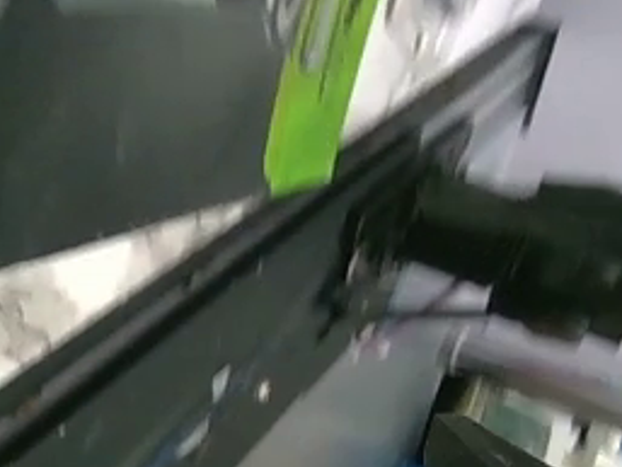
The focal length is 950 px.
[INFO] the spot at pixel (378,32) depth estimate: 44 cm.
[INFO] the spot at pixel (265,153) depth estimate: 23 cm.
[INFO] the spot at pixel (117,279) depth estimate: 30 cm.
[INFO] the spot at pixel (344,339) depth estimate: 58 cm.
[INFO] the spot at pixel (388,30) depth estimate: 45 cm.
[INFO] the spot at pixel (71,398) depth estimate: 30 cm.
